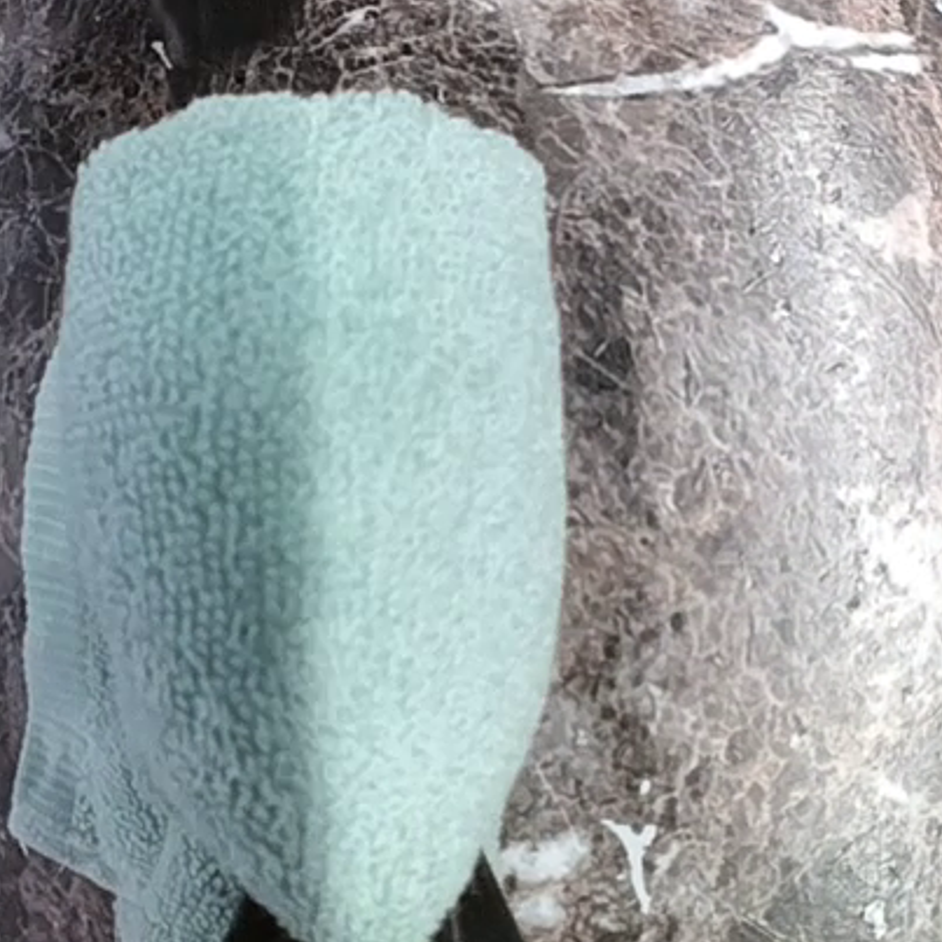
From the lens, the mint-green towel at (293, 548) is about 6.4 cm away.
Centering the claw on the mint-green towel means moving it 0.7 cm left and 5.2 cm up.
